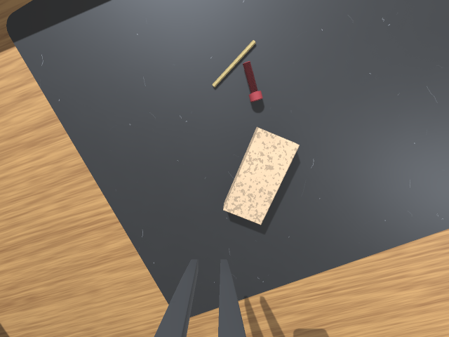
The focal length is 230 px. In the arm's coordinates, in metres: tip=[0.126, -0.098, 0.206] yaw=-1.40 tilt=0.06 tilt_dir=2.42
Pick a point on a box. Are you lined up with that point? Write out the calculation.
Box: pixel (259, 175)
Going straight down, the gripper lands at: (220, 199)
Error right in the picture ≈ 0.039 m
Error up in the picture ≈ 0.035 m
Picture right, in the arm's axes = (cos(yaw), sin(yaw)) = (cos(-1.40), sin(-1.40)) = (0.170, -0.985)
Picture up, in the arm's axes = (-sin(yaw), cos(yaw)) = (0.985, 0.170)
Move = error right * picture right + error up * picture up = 0.039 * (0.170, -0.985) + 0.035 * (0.985, 0.170) = (0.041, -0.032) m
Goal = tip + move = (0.126, -0.098) + (0.041, -0.032) = (0.167, -0.130) m
Distance to move = sqrt(0.041^2 + (-0.032)^2) = 0.052 m
Lined up (within 0.02 m)? 0.052 >= 0.02, so no
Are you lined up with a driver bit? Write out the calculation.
Driver bit: pixel (233, 63)
Going straight down, the gripper lands at: (220, 199)
Error right in the picture ≈ 0.014 m
Error up in the picture ≈ 0.140 m
Picture right, in the arm's axes = (cos(yaw), sin(yaw)) = (cos(-1.40), sin(-1.40)) = (0.170, -0.985)
Picture up, in the arm's axes = (-sin(yaw), cos(yaw)) = (0.985, 0.170)
Move = error right * picture right + error up * picture up = 0.014 * (0.170, -0.985) + 0.140 * (0.985, 0.170) = (0.140, 0.010) m
Goal = tip + move = (0.126, -0.098) + (0.140, 0.010) = (0.266, -0.088) m
Distance to move = sqrt(0.140^2 + 0.010^2) = 0.140 m
Lined up (within 0.02 m)? 0.140 >= 0.02, so no
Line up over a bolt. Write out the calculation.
Bolt: pixel (252, 83)
Going straight down, the gripper lands at: (220, 199)
Error right in the picture ≈ 0.031 m
Error up in the picture ≈ 0.121 m
Picture right, in the arm's axes = (cos(yaw), sin(yaw)) = (cos(-1.40), sin(-1.40)) = (0.170, -0.985)
Picture up, in the arm's axes = (-sin(yaw), cos(yaw)) = (0.985, 0.170)
Move = error right * picture right + error up * picture up = 0.031 * (0.170, -0.985) + 0.121 * (0.985, 0.170) = (0.124, -0.010) m
Goal = tip + move = (0.126, -0.098) + (0.124, -0.010) = (0.250, -0.108) m
Distance to move = sqrt(0.124^2 + (-0.010)^2) = 0.124 m
Already lined up (within 0.02 m)? 0.124 >= 0.02, so no
